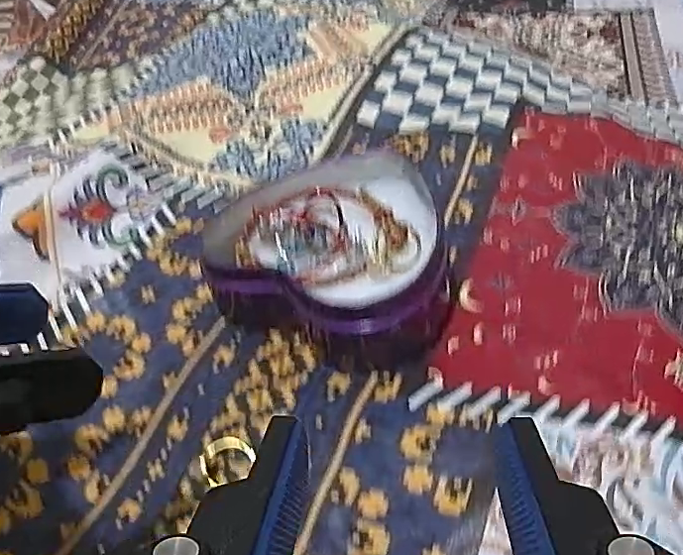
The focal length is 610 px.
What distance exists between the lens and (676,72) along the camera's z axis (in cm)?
44.0

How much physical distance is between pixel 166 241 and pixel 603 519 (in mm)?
247

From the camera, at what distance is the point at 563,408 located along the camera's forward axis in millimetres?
186

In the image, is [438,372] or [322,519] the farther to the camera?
[438,372]

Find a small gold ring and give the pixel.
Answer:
(225, 455)

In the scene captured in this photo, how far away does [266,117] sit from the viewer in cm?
34.6

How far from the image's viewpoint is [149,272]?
0.895ft

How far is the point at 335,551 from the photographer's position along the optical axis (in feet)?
0.557

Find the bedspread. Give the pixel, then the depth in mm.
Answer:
(659, 265), 227 mm

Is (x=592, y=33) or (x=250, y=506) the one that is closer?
(x=250, y=506)

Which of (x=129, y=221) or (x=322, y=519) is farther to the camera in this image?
(x=129, y=221)

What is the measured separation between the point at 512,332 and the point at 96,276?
0.607 feet

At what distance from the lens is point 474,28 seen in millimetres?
569

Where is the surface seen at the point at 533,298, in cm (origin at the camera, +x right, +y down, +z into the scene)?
(7.3, 0.8, 22.7)

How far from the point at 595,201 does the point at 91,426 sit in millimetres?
234

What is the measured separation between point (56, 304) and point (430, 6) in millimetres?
505

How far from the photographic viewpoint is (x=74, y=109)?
0.381m

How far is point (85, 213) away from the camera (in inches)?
11.41

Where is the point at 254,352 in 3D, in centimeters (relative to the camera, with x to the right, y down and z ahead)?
(-3.4, 2.9, 23.4)
